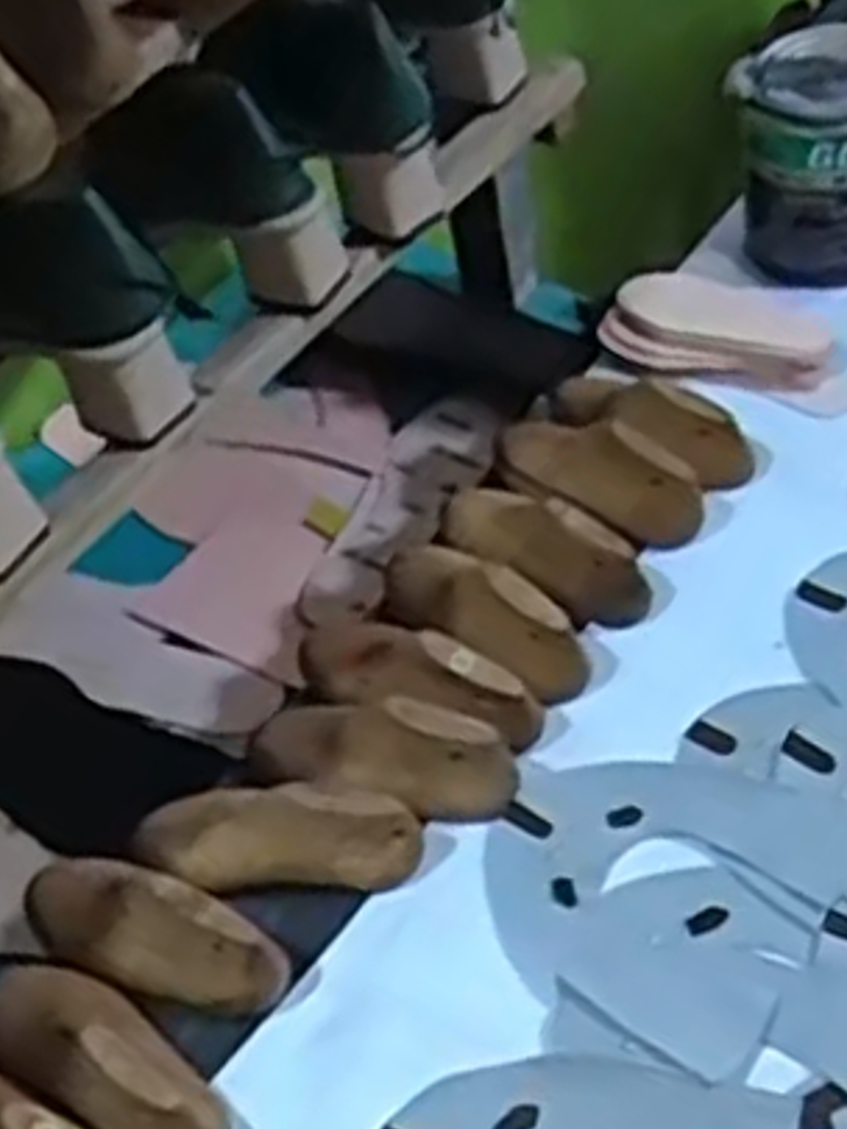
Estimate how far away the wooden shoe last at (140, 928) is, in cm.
75.3
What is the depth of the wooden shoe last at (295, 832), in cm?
78.2
